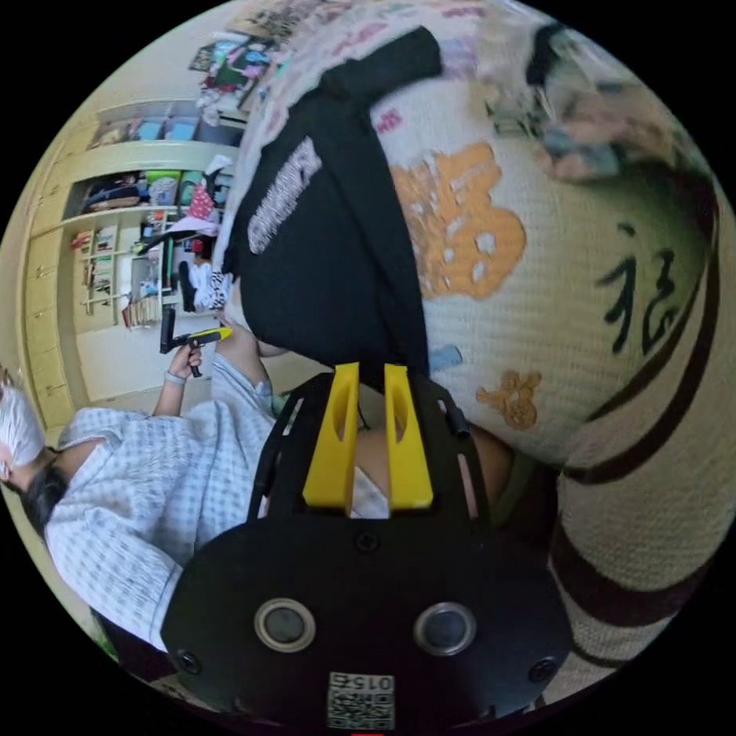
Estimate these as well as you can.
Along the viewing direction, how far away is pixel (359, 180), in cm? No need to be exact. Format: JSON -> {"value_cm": 20}
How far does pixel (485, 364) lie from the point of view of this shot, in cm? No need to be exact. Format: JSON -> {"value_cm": 16}
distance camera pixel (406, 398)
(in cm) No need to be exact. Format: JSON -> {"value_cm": 9}
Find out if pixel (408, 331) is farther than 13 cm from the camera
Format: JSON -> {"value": true}
